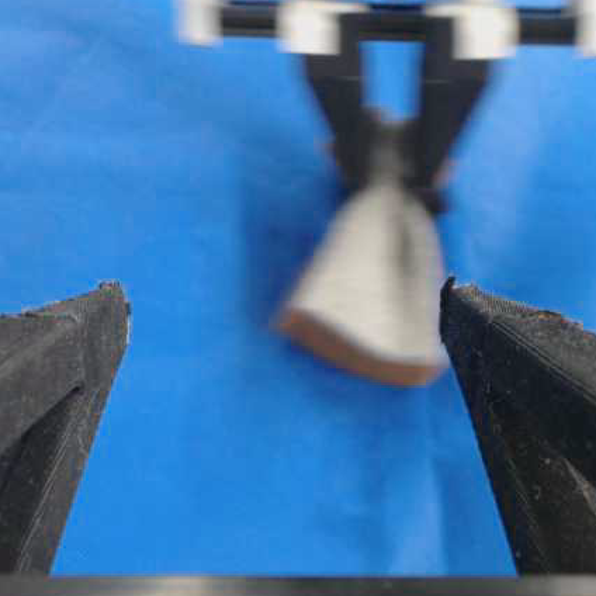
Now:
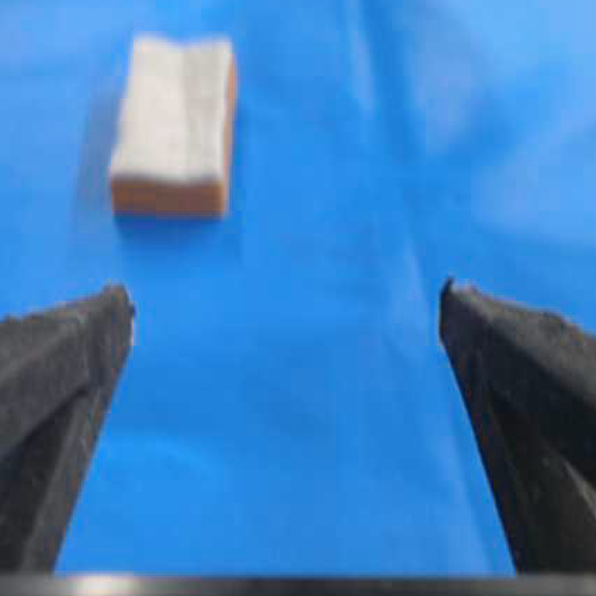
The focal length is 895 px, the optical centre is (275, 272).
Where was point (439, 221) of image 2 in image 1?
hidden
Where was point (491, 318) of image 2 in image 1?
on the gripper
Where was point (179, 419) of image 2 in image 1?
out of view
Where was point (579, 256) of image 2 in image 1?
out of view
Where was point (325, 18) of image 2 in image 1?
hidden
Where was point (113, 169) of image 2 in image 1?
hidden
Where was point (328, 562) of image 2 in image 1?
out of view
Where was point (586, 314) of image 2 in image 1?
out of view
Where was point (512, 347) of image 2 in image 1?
on the gripper
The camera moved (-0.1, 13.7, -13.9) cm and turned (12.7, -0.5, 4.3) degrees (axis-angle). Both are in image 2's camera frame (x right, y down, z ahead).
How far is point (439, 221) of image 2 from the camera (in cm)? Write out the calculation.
In image 1: hidden, so can't triangulate
Estimated depth ≈ 44.6 cm
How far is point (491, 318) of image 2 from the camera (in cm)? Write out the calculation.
In image 1: it moves with the camera, so can't triangulate
Estimated depth ≈ 13.7 cm
